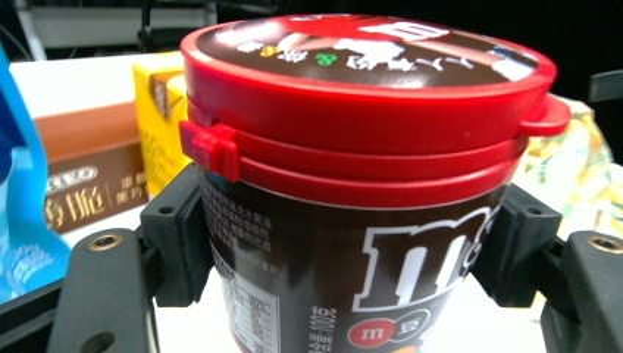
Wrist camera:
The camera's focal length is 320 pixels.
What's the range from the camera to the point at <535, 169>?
22.8 cm
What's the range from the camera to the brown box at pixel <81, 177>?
17.6 cm
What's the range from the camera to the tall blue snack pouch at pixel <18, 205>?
12.5 cm
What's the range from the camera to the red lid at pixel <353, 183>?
4.8 cm
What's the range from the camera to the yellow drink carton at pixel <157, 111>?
15.3 cm
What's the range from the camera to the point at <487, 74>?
5.2 cm
